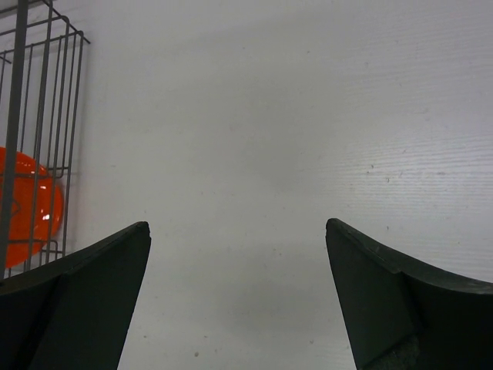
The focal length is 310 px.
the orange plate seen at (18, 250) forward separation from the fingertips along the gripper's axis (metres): 0.099
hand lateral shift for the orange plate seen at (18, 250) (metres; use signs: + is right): -0.279
